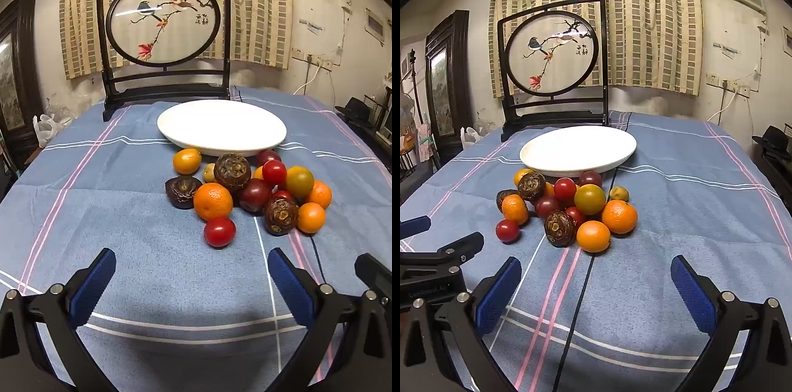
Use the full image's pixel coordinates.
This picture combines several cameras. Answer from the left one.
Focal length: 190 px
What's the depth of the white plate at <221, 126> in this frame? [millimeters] 371 millimeters
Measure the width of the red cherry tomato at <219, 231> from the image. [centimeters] 3.3 centimeters
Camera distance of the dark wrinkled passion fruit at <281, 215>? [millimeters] 185 millimeters
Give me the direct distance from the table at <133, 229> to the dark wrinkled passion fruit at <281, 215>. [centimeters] 16.7 centimeters
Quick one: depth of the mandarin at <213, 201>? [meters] 0.189 meters
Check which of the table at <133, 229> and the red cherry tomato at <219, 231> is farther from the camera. the table
